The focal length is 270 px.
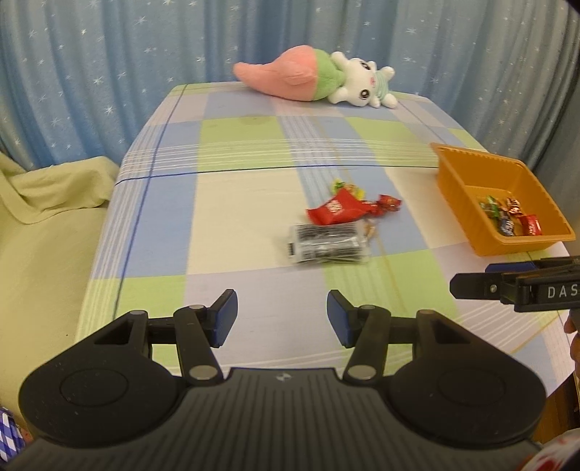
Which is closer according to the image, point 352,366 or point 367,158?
point 352,366

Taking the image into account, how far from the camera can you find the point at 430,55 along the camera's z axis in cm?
65.9

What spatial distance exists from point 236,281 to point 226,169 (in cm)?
19.1

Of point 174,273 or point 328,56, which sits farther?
point 328,56

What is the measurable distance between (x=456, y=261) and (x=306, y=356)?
0.233 meters

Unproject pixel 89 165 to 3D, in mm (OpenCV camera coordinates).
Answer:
(-628, -208, 697)

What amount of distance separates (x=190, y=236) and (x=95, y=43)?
736 millimetres

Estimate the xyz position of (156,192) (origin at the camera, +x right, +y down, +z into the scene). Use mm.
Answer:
(-179, -53, 353)

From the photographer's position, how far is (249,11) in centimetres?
57.4

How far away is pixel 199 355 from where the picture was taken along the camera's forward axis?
0.223ft

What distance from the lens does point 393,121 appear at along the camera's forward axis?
554mm

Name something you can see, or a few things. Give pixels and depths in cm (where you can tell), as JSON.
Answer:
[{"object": "red packet", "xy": [335, 211], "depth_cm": 31.2}, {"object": "orange tray", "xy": [457, 188], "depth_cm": 33.3}, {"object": "pale green covered seat", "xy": [44, 225]}, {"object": "black-and-clear packet", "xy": [327, 245]}, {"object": "pink-green carrot", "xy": [312, 78], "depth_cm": 49.8}, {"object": "checked tablecloth", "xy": [236, 203], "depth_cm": 34.7}]

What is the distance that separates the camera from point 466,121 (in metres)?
0.864

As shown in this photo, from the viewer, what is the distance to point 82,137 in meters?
0.764

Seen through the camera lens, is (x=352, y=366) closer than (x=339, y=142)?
Yes

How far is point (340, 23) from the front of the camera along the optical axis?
59.9 centimetres

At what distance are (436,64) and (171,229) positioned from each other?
3.394 feet

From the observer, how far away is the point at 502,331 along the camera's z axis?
0.763 ft
